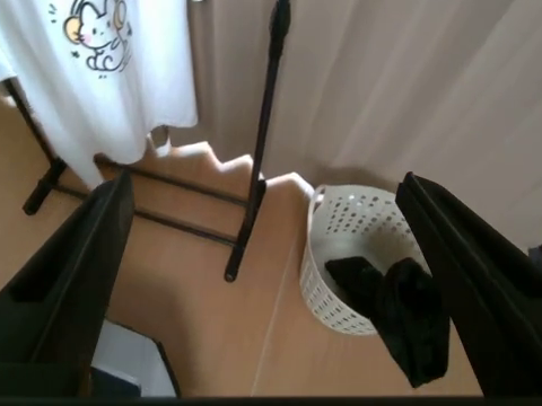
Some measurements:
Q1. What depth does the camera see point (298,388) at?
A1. About 1062 mm

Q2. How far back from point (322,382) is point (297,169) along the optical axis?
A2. About 228 mm

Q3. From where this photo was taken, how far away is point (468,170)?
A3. About 1101 mm

